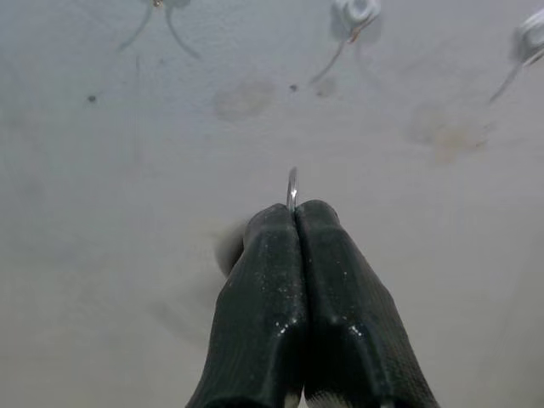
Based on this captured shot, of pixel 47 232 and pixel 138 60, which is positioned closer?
pixel 138 60

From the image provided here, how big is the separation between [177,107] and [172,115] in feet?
0.034

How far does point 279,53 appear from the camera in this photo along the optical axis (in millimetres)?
382

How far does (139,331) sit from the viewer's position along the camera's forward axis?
0.526 metres

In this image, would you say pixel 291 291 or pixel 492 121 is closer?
pixel 291 291

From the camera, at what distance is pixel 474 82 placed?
16.35 inches

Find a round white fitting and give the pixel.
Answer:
[356,11]

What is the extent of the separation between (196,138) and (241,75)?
0.303ft

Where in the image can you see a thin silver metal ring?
(292, 187)

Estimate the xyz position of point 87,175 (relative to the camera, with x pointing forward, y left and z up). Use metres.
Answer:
(0.419, 0.226, 0.032)

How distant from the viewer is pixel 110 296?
495 mm

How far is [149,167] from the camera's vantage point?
1.390ft

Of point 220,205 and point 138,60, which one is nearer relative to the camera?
point 138,60

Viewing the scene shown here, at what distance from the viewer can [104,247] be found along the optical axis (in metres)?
0.462

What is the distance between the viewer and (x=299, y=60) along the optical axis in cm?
38.7

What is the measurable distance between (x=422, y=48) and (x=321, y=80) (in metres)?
0.121

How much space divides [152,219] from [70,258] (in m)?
0.129

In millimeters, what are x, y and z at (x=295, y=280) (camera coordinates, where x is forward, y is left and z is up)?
(64, -4, -15)

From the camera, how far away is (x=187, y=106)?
1.303 ft
